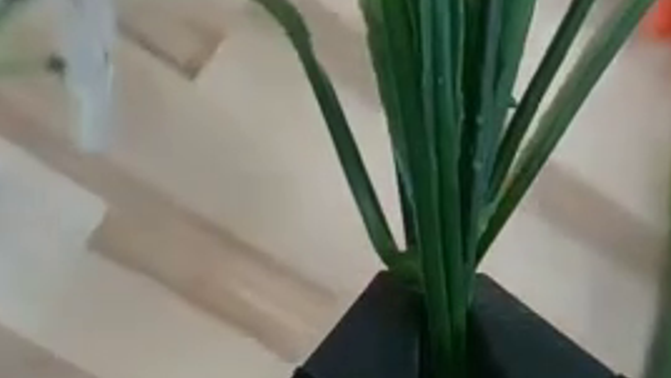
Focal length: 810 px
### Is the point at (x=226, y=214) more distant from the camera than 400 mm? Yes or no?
No.

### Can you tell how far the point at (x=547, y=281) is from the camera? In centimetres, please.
26.5 cm.

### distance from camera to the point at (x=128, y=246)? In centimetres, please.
24.4 cm.

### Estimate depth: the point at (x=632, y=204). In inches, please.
10.8 in.

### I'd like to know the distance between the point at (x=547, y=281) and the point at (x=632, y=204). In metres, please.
0.042 m.

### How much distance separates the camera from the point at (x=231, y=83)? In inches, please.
9.9 in.

